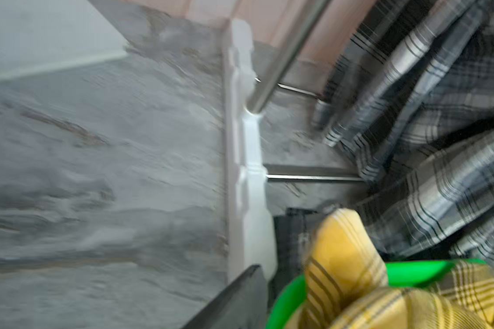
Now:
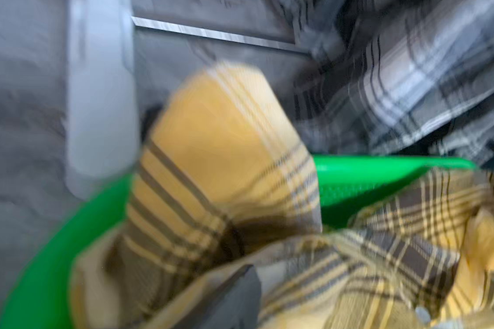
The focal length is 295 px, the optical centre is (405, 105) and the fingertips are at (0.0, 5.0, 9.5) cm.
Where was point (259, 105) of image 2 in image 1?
[357, 232]
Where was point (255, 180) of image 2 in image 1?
[359, 278]
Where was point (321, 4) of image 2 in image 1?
[379, 152]
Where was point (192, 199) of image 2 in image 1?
[333, 290]
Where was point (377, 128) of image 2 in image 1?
[417, 232]
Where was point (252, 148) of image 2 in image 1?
[356, 258]
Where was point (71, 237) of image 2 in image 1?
[277, 314]
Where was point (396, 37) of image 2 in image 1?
[428, 174]
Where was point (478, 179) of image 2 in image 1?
out of view
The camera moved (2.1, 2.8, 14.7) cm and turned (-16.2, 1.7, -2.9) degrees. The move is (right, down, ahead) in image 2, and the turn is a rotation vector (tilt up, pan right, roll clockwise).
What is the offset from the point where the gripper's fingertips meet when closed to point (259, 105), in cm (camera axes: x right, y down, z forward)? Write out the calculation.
Match in image 1: (357, 232)
Lens distortion: small
Corrected for the turn = (357, 232) rotated by (16.2, -1.7, 2.9) degrees = (348, 140)
Shift in x = 348 - 259 = 89 px
Pixels from centre = 348 - 405 = -57 px
Depth = (focal length * move right - pixels from centre * move ahead) / shift = (295 * 2.1 - (-57) * 14.7) / 89 = (619.5 - (-837.9)) / 89 = 1457.4 / 89 = 16.4 cm
Right of the camera = (x - centre x) * depth / focal length = (259 - 405) * 16.4 / 295 = -8.1 cm
Down from the camera = (y - centre y) * depth / focal length = (105 - 105) * 16.4 / 295 = 0.0 cm
Offset = (right, down, depth) - fingertips = (-8.1, 0.0, 16.4) - (0.0, 5.0, 9.5) = (-8.1, -5.0, 6.9) cm
If I closed now, would that point be between the fingertips? no
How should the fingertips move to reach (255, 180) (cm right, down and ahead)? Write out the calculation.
Match in image 1: (359, 278)
Lens distortion: small
Corrected for the turn = (359, 278) rotated by (16.2, -1.7, 2.9) degrees = (350, 178)
Shift in x = 350 - 255 = 95 px
Pixels from centre = 350 - 405 = -55 px
Depth = (focal length * move right - pixels from centre * move ahead) / shift = (295 * 2.1 - (-55) * 14.7) / 95 = (619.5 - (-808.5)) / 95 = 1428 / 95 = 15.0 cm
Right of the camera: about -7.6 cm
Down from the camera: about 3.5 cm
Offset = (right, down, depth) - fingertips = (-7.6, 3.5, 15.0) - (0.0, 5.0, 9.5) = (-7.6, -1.5, 5.5) cm
If I closed now, would that point be between the fingertips? no
